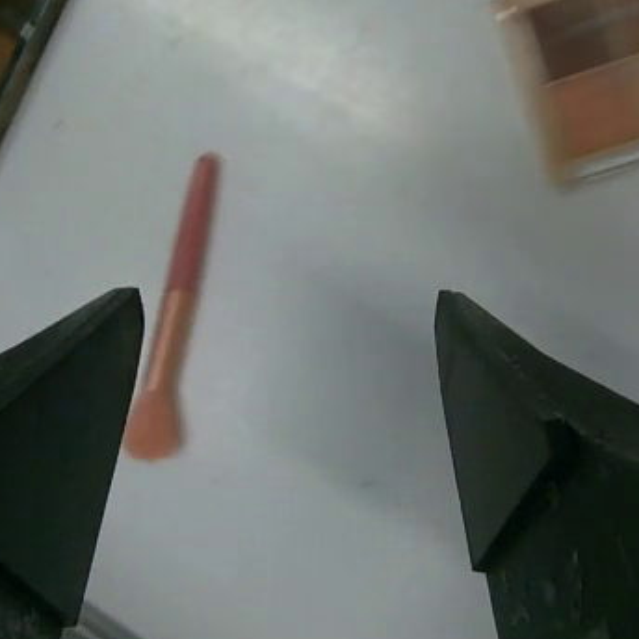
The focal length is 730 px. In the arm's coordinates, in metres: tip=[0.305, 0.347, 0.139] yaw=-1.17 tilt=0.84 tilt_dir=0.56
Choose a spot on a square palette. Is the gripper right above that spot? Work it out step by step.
Square palette: at (626, 54)
Where the gripper would land: (357, 253)
Error right in the image ~ 0.091 m
Error up in the image ~ 0.069 m
Image right, in the arm's axes = (cos(yaw), sin(yaw)) = (cos(-1.17), sin(-1.17)) = (0.390, -0.921)
Image up, in the arm's axes = (-sin(yaw), cos(yaw)) = (0.921, 0.390)
Move = error right * image right + error up * image up = 0.091 * (0.390, -0.921) + 0.069 * (0.921, 0.390) = (0.099, -0.057) m
New position = tip + move = (0.305, 0.347) + (0.099, -0.057) = (0.404, 0.290) m
Distance to move = sqrt(0.099**2 + (-0.057)**2) = 0.114 m
Lined up (within 0.02 m)? 0.114 >= 0.02, so no
